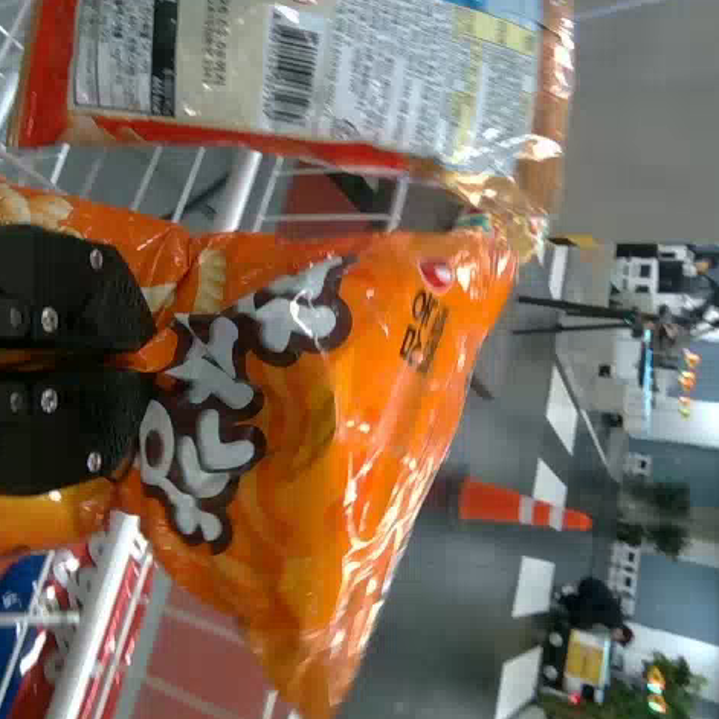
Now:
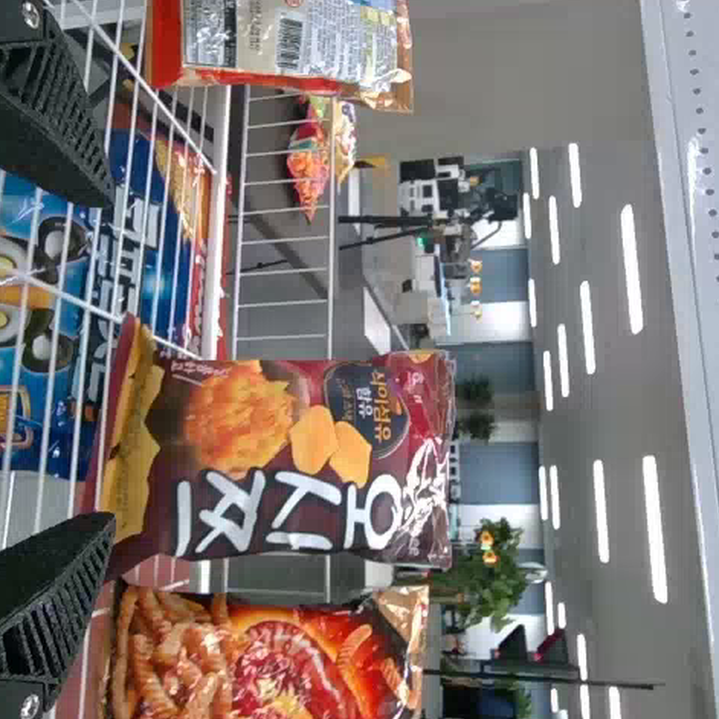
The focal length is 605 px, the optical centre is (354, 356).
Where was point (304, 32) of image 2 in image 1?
[322, 54]
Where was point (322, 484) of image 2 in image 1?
out of view
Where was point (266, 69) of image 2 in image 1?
[242, 122]
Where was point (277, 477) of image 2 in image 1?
out of view
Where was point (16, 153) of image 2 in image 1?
moved
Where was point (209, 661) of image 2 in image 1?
out of view
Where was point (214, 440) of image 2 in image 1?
out of view
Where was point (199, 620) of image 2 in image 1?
out of view
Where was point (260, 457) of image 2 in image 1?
out of view
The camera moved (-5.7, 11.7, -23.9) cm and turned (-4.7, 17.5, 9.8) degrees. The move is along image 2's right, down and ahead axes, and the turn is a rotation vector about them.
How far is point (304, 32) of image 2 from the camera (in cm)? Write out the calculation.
In image 1: (322, 54)
Lens distortion: small
Corrected for the turn = (322, 54) rotated by (4.7, -17.5, -9.8) degrees = (57, -11)
Shift in x = 57 - 304 = -247 px
Pixels from centre = 57 - 354 = -297 px
Depth = (focal length * move right - pixels from centre * move ahead) / shift = (605 * (-5.7) - (-297) * (-23.9)) / (-247) = (-3448.5 - 7098.3) / (-247) = -10546.8 / (-247) = 42.7 cm
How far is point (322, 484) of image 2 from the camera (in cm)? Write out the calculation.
In image 1: out of view, so can't triangulate
Depth ~ 36.0 cm
